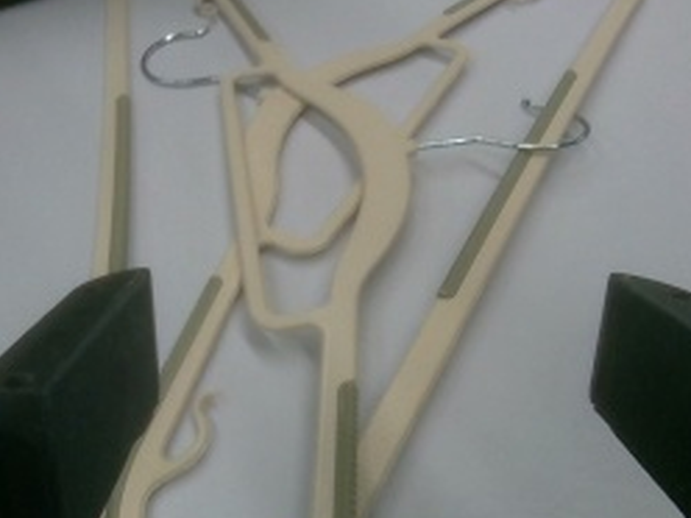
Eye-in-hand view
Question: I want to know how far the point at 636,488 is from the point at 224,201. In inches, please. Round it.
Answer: 7 in

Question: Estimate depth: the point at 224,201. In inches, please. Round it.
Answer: 10 in

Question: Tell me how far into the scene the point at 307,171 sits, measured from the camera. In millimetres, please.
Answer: 253 mm

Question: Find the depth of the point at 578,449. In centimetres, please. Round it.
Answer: 18 cm

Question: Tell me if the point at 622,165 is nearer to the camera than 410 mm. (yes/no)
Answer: yes

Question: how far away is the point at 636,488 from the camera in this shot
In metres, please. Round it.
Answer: 0.17 m

